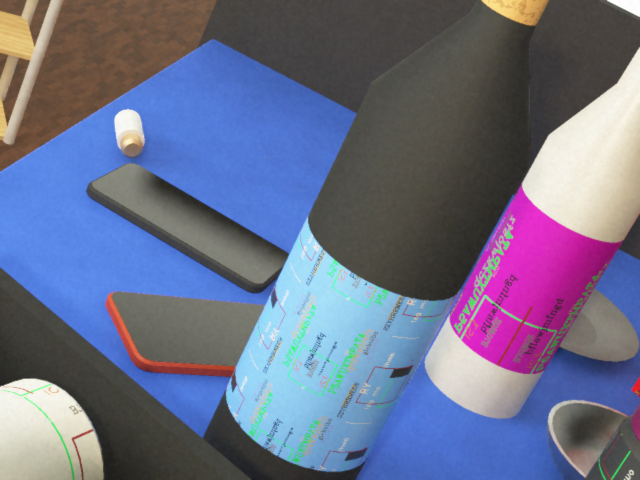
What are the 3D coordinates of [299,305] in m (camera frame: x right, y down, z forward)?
(-0.010, 0.033, 0.662)

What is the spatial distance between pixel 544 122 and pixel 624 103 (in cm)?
43.7

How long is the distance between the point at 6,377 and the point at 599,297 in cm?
60.5

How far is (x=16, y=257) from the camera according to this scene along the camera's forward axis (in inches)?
32.36

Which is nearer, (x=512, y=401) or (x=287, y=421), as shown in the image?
(x=287, y=421)

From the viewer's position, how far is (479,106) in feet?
1.994

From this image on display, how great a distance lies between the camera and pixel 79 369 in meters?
0.632

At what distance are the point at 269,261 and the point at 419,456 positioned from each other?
7.73 inches

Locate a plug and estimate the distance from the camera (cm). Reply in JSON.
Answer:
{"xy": [129, 133], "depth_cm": 99.9}

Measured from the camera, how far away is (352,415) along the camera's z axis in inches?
26.63

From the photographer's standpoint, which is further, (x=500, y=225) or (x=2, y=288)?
(x=500, y=225)

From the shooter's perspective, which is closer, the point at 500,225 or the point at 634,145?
the point at 634,145

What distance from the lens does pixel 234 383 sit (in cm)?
70.7

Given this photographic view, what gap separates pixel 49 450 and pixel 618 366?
599mm

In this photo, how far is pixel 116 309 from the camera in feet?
2.636

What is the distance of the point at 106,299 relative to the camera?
32.17 inches

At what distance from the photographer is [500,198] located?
63.1 cm

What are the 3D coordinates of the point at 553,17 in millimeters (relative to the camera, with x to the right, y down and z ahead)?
(217, -207, 1213)
